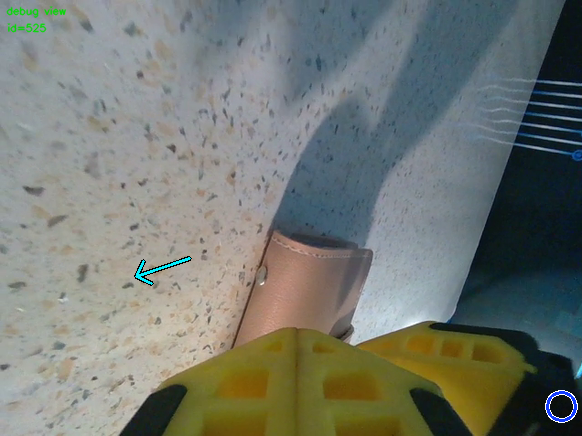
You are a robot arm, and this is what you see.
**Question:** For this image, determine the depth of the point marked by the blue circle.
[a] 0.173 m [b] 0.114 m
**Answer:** b

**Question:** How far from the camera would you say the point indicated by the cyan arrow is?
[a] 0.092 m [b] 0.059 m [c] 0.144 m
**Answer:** a

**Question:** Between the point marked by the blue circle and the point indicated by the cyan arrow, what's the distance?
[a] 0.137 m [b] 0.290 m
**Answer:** a

